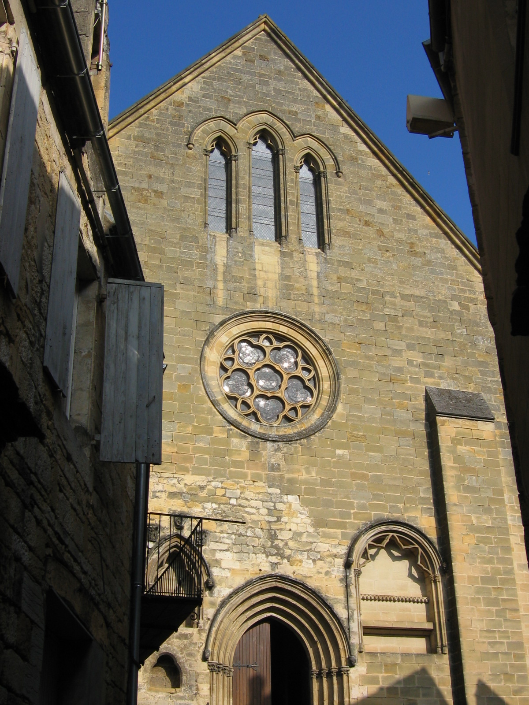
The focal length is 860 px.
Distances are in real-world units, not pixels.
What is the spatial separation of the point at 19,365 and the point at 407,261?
435 inches

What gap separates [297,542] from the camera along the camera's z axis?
1155 centimetres

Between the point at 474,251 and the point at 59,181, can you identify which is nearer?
the point at 59,181

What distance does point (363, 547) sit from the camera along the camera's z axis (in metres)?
11.8

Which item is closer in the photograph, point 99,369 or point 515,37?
point 515,37

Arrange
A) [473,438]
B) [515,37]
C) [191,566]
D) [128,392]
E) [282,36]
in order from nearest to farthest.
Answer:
[515,37] → [128,392] → [191,566] → [473,438] → [282,36]

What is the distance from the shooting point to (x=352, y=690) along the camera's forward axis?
10.9m

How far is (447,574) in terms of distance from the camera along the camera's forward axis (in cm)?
1191

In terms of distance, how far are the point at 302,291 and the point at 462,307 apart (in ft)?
9.34

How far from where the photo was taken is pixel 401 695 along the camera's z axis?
11.0 m

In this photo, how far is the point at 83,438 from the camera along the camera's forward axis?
5.80 metres

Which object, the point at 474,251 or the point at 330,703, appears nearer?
the point at 330,703

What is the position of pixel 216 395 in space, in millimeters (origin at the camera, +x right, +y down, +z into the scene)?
(-691, 615, 12367)

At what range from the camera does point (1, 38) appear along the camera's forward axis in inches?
175

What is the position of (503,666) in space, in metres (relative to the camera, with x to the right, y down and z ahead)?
(3.15, 4.14, 11.30)

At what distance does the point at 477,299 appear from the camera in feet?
47.9

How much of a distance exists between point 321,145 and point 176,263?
3.96 meters

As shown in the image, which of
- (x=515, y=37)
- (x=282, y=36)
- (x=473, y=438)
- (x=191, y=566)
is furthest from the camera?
(x=282, y=36)

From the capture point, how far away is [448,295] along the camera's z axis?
14.5 m

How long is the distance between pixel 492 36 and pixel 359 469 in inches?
308

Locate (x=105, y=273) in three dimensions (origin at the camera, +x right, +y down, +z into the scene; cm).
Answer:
(-129, -64, 694)

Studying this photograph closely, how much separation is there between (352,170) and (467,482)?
6.02 meters

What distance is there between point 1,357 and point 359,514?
28.6ft
